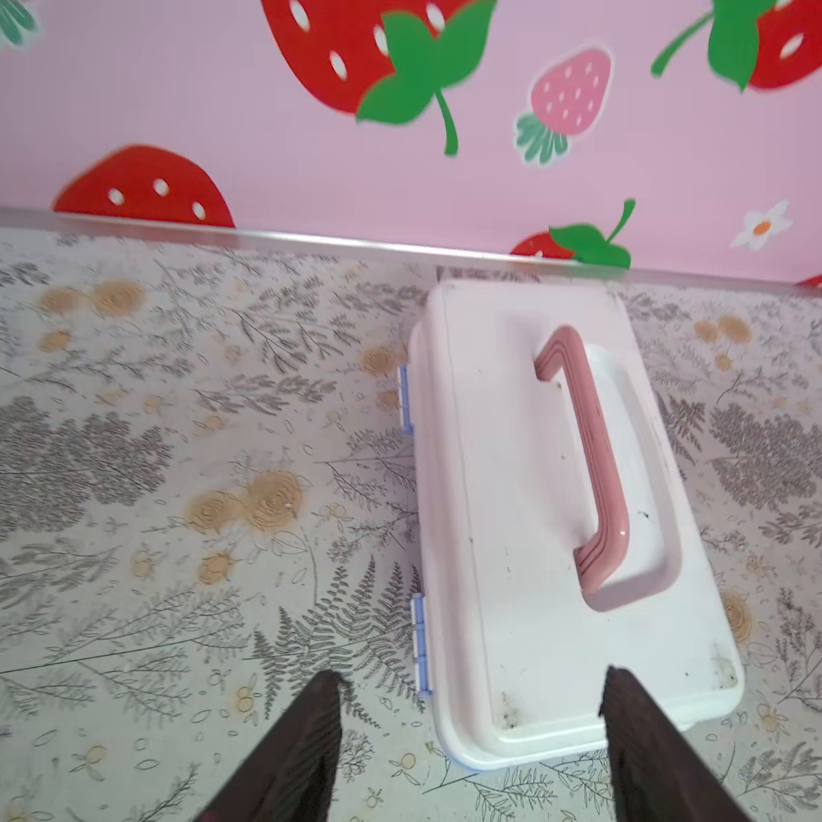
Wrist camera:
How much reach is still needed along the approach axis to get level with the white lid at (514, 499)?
5.5in
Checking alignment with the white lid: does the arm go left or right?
right
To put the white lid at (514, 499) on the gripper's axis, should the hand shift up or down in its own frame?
down
